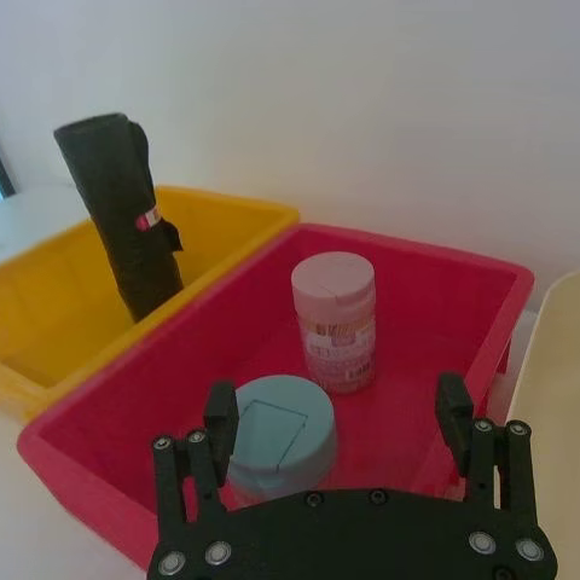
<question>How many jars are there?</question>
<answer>Two jars</answer>
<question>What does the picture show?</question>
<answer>A black gripper is over a red bin holding a pink-lidded jar and a blue-lidded jar, next to a yellow bin with a black roll in it.</answer>
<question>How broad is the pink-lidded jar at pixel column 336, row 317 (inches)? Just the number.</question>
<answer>1.8</answer>
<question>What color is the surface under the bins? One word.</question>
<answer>White</answer>
